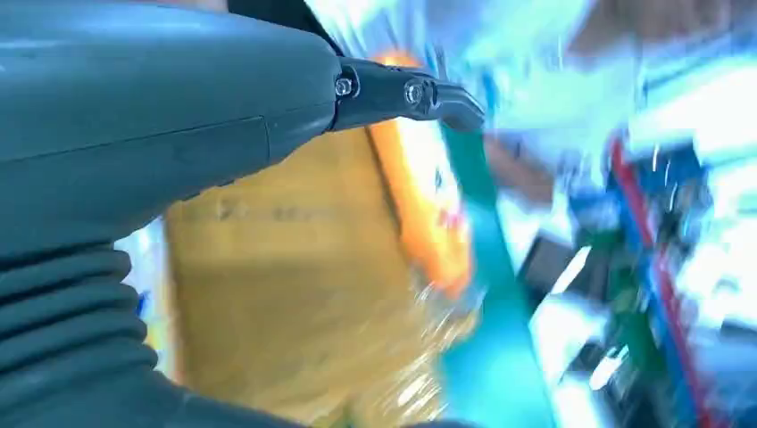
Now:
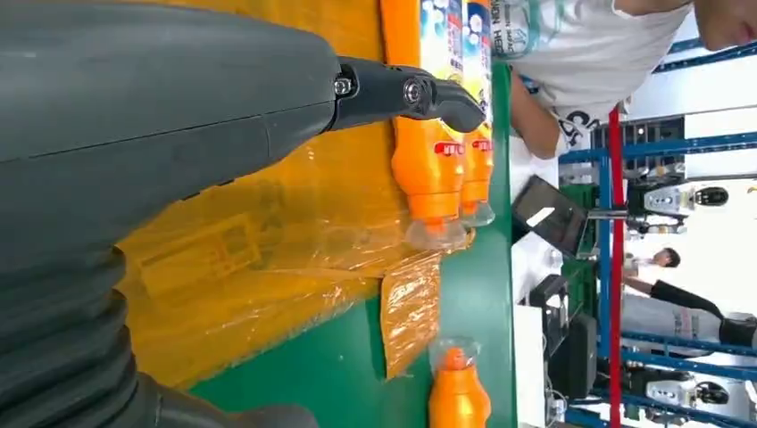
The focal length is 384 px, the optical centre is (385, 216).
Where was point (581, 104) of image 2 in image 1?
[565, 150]
